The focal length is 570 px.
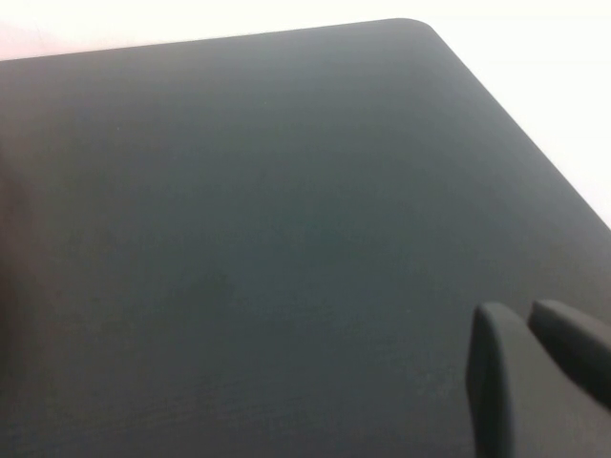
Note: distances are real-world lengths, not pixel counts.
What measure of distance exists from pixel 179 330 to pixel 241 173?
0.464ft

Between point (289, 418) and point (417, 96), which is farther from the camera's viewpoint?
point (417, 96)

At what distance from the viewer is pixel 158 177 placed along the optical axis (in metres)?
0.403

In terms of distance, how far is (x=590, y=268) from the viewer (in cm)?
34.6

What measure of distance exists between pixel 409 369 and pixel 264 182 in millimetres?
171

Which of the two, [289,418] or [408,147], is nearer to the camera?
[289,418]

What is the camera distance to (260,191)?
394 mm

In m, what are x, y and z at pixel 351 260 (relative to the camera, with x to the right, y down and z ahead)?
(0.033, 0.015, 0.346)

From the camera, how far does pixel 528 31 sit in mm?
499

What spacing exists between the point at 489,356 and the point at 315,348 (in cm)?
20.0

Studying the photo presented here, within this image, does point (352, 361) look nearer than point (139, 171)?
Yes

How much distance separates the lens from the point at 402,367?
292 millimetres

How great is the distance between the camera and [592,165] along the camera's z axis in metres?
0.470

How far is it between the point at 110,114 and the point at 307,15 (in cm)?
24.3

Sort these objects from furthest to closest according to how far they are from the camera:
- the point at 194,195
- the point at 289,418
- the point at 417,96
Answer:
1. the point at 417,96
2. the point at 194,195
3. the point at 289,418

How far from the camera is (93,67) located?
1.707ft

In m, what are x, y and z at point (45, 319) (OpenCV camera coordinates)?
(-0.135, 0.045, 0.310)

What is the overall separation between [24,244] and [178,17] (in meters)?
0.317

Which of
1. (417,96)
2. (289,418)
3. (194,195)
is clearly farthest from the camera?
(417,96)

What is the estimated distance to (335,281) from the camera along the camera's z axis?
334mm

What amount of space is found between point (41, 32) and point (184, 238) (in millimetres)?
334

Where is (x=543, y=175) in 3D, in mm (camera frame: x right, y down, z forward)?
(176, -43, 413)

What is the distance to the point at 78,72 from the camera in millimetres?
512
